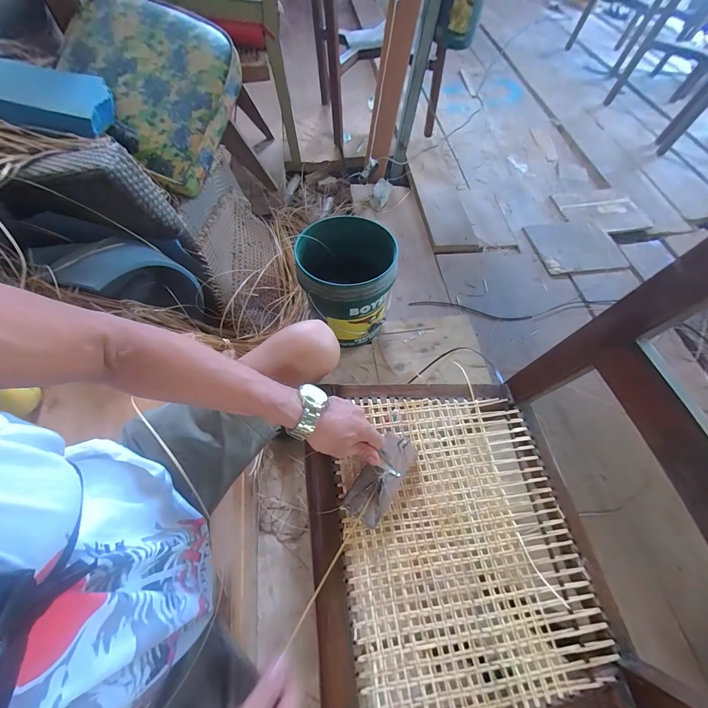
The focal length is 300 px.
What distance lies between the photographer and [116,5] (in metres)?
0.809

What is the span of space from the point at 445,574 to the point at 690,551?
2.878ft

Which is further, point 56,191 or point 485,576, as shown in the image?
point 56,191

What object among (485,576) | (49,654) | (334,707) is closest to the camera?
(49,654)

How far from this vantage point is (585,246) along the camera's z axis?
1.363 m

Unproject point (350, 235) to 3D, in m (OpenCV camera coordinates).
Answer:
(-0.012, -0.353, 0.893)

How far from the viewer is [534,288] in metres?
1.232

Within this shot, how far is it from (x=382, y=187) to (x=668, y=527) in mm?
1533

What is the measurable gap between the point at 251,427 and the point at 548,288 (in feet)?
4.270

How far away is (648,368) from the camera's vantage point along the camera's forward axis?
348mm

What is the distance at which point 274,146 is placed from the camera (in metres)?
1.608

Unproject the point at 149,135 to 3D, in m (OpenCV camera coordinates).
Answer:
(-0.524, -0.558, 0.767)

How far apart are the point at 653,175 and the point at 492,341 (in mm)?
1798

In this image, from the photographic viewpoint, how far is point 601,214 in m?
1.480

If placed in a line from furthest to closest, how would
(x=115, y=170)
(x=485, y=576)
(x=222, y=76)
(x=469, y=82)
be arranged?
(x=469, y=82), (x=222, y=76), (x=115, y=170), (x=485, y=576)

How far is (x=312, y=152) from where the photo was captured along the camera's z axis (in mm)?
1611

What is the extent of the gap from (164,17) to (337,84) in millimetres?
926

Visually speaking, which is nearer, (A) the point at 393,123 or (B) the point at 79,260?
(B) the point at 79,260

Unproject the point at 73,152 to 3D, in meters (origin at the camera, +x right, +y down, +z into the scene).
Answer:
(-0.579, -0.415, 0.617)

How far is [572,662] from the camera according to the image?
0.382 metres

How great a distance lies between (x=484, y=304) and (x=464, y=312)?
97mm

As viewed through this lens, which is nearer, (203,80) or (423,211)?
(203,80)

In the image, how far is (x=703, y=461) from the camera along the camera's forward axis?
12.63 inches
